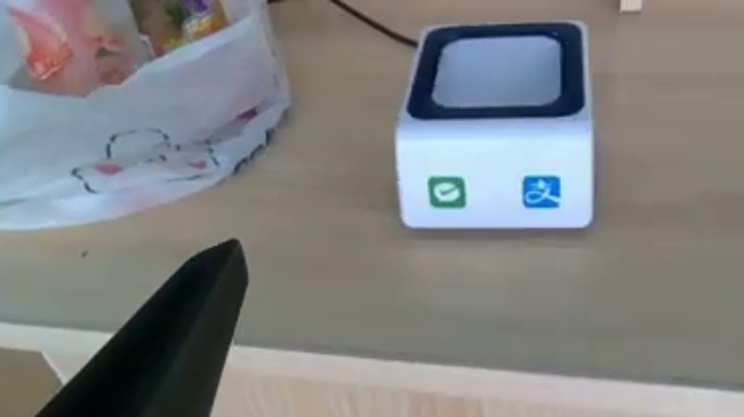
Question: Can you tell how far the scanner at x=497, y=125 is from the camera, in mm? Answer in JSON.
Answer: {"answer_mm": 329}

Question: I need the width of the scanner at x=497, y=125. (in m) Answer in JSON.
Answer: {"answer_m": 0.096}

